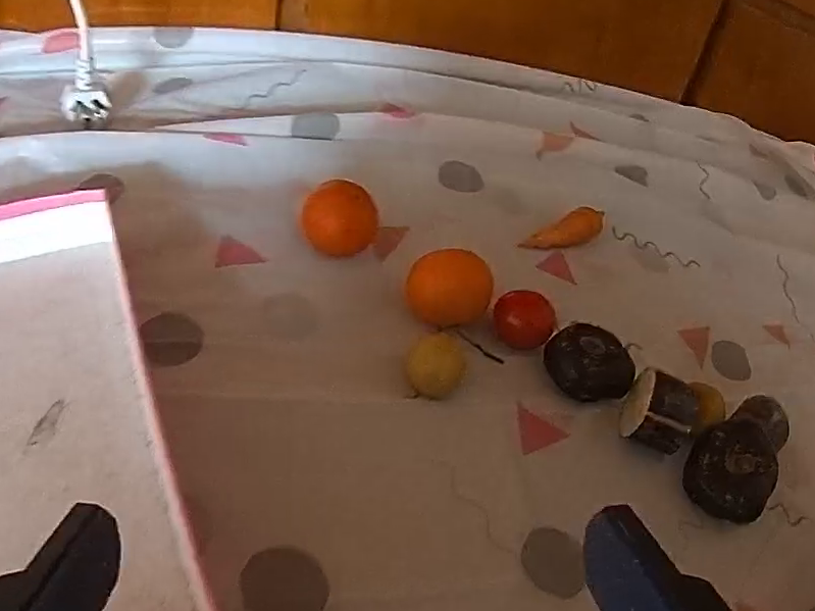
quick one: does the pink-rimmed tray near (0, 387) move right or left to get to the red tomato near (523, 318)? right
Which way must the pink-rimmed tray near (0, 387) move to reach the small yellow fruit near (437, 364), left or right? right
The carrot near (564, 228) stays put; to reach it, must the pink-rimmed tray near (0, 387) move farther from the camera or closer to it? farther
Going from the small yellow fruit near (437, 364) to the carrot near (564, 228), what are the camera-frame left/right, up/down and forward/back distances? Answer in millimeters. right by 92, then up by 76, then forward by 97
Is a gripper opening of 40 millimeters too small to fit around the small yellow fruit near (437, 364)? Write 1 for yes and 0 for no. 0
